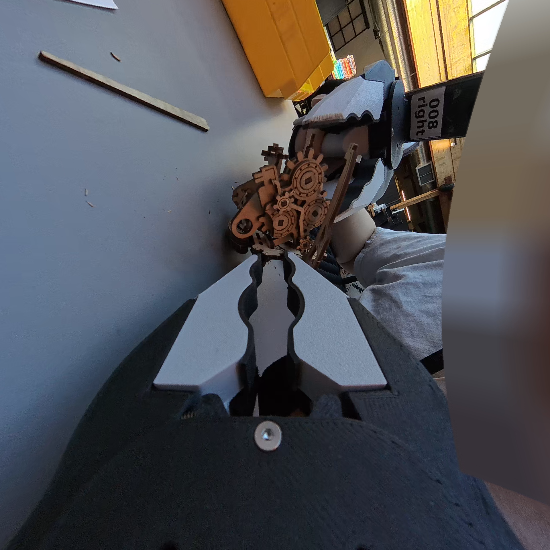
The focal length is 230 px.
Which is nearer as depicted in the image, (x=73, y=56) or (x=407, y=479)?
(x=407, y=479)

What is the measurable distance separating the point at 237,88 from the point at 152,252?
0.255 metres

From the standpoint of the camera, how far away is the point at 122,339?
90mm

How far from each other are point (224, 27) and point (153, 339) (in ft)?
1.259

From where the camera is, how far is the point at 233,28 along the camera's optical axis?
1.015 ft

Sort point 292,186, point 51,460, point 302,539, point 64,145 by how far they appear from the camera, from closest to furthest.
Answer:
point 302,539 < point 51,460 < point 64,145 < point 292,186

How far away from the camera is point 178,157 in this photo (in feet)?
0.484

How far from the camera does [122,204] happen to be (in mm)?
106

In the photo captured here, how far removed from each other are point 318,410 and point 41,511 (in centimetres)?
5.8

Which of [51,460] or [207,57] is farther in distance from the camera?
[207,57]

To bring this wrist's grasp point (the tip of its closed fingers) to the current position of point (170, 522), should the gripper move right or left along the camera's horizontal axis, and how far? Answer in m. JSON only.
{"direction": "left", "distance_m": 0.017}

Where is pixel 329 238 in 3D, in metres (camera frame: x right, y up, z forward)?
(0.034, 0.023, 0.144)

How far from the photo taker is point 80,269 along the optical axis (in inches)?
3.34

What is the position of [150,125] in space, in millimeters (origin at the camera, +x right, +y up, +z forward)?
(-73, 87, 134)

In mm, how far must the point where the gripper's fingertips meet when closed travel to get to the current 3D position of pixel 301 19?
328

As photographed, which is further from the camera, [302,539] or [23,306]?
[23,306]

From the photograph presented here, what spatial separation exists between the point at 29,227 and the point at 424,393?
0.130 m

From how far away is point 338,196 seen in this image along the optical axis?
14.4 cm

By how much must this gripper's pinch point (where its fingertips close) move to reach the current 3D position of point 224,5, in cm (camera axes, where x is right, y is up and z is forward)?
(-6.5, 33.4, 14.6)

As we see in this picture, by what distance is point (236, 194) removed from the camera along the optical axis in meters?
0.152

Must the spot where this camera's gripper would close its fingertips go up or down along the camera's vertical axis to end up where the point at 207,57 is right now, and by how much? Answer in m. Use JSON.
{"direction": "up", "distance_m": 0.195}

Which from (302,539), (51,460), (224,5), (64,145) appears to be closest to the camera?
(302,539)

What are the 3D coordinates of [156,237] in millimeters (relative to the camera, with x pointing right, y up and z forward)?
(-60, 19, 117)

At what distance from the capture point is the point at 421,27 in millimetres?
4602

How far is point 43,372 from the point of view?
6.9 cm

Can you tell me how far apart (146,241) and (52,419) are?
0.240 ft

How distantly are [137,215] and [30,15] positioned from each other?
0.086m
